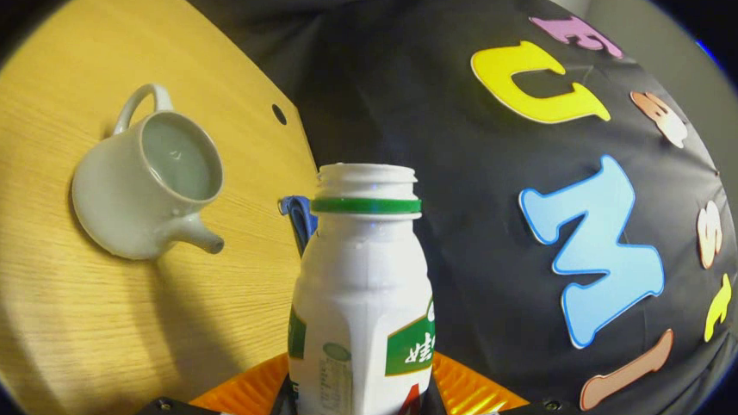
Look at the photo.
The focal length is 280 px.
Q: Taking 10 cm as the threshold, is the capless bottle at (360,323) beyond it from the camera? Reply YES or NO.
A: NO.
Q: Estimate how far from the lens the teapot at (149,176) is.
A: 8.0 cm.
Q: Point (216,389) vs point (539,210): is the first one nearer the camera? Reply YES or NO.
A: YES.
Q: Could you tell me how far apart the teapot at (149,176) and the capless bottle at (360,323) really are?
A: 9.7 cm.
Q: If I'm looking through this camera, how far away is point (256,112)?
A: 46.7 cm.
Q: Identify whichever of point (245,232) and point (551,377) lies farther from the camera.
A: Point (551,377).
